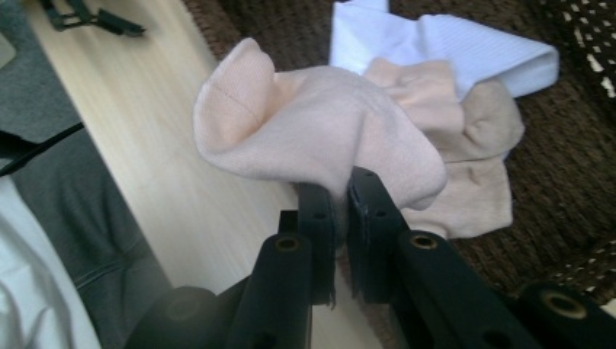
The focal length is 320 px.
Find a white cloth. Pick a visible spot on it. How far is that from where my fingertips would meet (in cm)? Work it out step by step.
Where the fingertips would meet: pixel (332, 192), depth ≈ 11.2 cm
White cloth: pixel (488, 54), depth ≈ 25.2 cm
Ahead = object depth − fingertip depth = 25.2 − 11.2 = 14.0 cm
Right of the fingertips ≈ 13.7 cm
Down from the fingertips ≈ -10.3 cm
Distance = √(ahead² + right² + down²) = √(14.0² + 13.7² + (-10.3)²) = 22.1 cm
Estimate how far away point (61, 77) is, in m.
0.329
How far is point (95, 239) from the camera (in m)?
0.409
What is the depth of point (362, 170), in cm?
11.3
